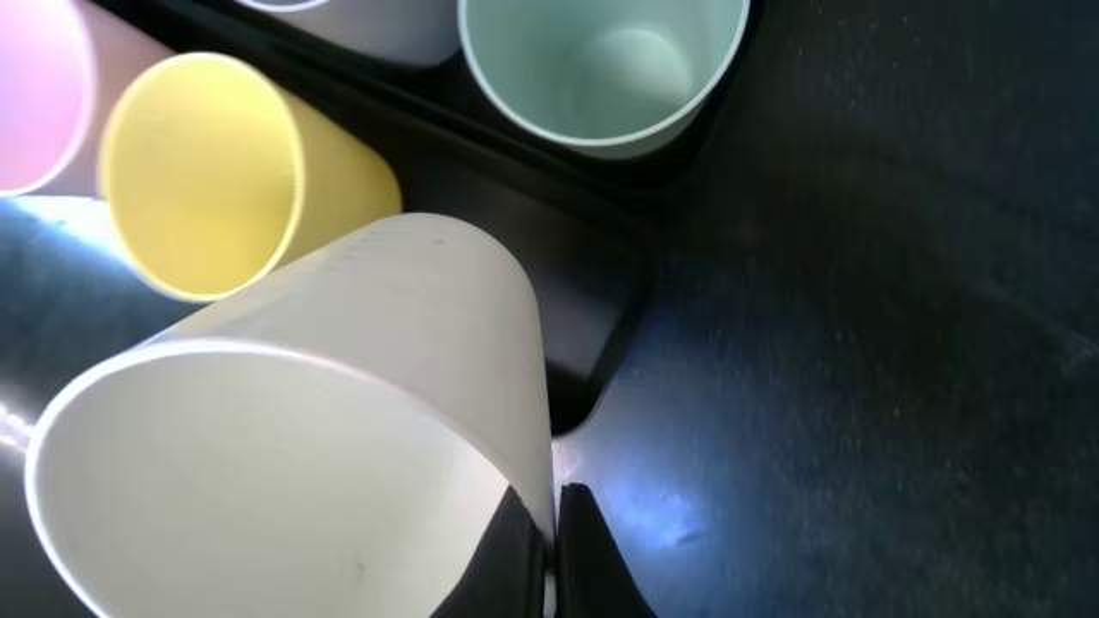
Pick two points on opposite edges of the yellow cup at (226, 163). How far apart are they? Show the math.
True size ≈ 7.1 cm
Edge pixels: (113, 218), (323, 116)
Size in pixels = √((323 − 113)² + (218 − 116)²) = 233 px
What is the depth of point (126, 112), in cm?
17.2
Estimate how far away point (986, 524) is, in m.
0.20
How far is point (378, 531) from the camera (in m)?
0.12
